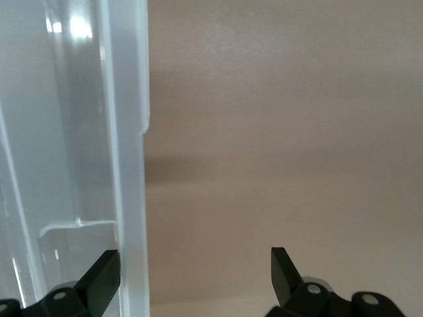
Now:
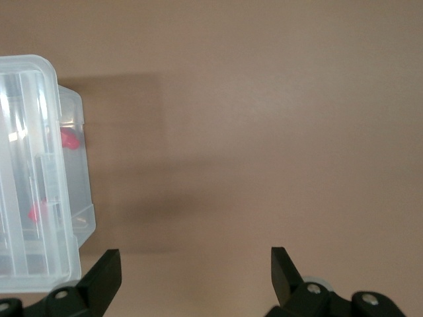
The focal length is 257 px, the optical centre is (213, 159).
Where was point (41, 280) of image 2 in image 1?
out of view
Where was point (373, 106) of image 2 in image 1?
out of view
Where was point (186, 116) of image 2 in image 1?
[173, 98]
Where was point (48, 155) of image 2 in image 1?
out of view
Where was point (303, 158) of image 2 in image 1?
[351, 185]
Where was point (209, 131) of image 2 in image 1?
[214, 130]
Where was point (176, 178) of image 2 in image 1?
[145, 208]
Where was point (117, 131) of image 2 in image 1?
[21, 113]
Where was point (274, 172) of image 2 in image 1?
[307, 203]
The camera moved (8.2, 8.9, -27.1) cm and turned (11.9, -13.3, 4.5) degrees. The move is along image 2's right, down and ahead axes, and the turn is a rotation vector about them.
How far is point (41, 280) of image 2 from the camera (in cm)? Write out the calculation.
Match in image 1: out of view, so can't triangulate
Estimated depth ≈ 44.4 cm
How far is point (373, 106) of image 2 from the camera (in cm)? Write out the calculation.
Match in image 1: out of view, so can't triangulate
Estimated depth ≈ 54.5 cm
